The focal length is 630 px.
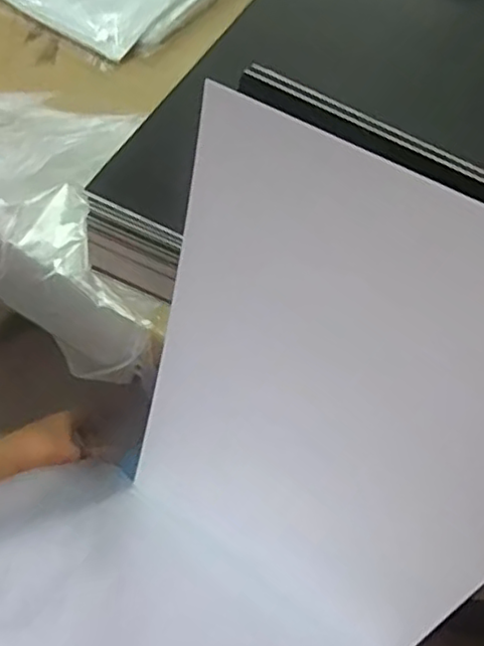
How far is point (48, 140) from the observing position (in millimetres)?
514

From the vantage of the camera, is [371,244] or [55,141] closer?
[371,244]

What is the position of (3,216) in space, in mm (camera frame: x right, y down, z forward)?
(-189, -84, 494)

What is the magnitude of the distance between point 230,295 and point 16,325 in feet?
3.817

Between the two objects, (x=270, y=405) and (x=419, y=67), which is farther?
(x=419, y=67)

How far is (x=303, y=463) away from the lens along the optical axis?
48.6 cm

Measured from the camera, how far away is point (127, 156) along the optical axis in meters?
0.458

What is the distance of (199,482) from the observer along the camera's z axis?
49.9 centimetres

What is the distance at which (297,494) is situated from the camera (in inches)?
19.05

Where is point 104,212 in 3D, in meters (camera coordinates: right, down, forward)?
(-0.098, -0.078, 0.444)

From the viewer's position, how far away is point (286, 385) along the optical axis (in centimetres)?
49.1

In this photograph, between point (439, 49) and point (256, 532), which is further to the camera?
point (439, 49)

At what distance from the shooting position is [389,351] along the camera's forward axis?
474mm

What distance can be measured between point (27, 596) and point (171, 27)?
1.723 ft

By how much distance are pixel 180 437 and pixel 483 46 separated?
0.420 meters

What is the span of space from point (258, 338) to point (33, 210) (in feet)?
0.667

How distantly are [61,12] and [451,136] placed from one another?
393mm

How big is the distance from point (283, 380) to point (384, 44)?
0.996 feet

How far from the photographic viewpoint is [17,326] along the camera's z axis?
1517 mm

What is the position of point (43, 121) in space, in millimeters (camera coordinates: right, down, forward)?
(-167, -169, 526)

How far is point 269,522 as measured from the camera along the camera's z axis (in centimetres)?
48.7
